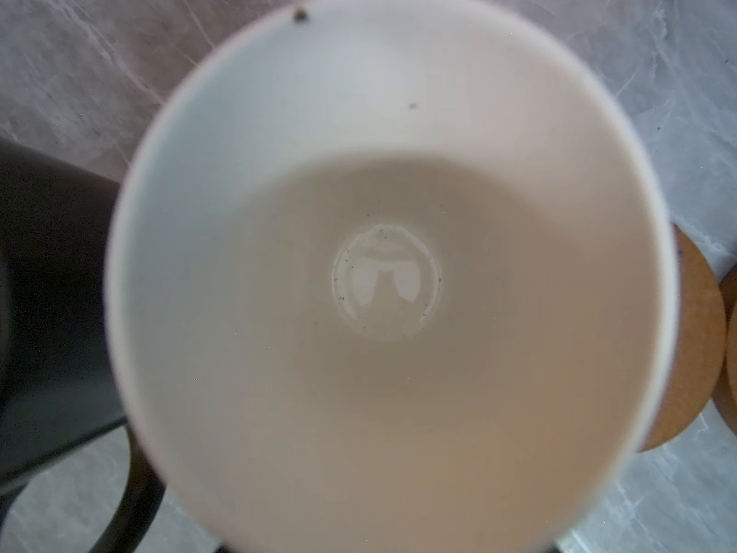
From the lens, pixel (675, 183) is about 15 centimetres away.
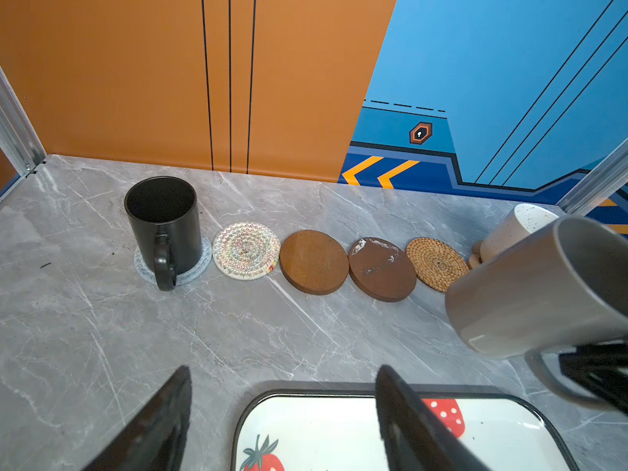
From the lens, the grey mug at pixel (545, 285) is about 20 centimetres away.
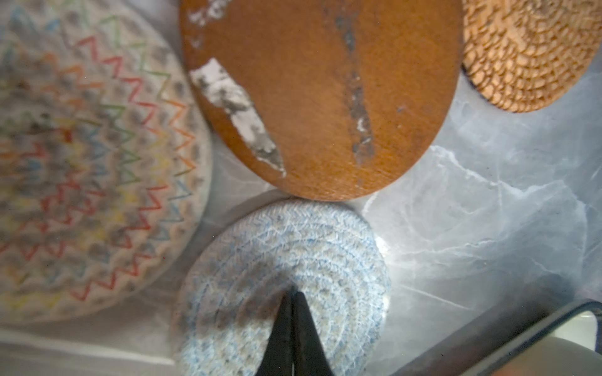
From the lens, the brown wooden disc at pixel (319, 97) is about 8 centimetres away.
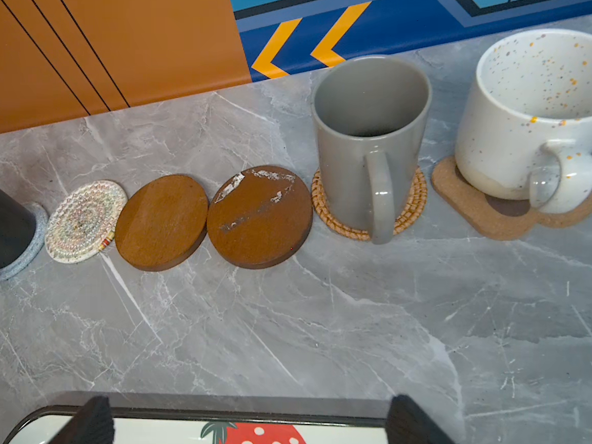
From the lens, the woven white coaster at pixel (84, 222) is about 38 centimetres away.
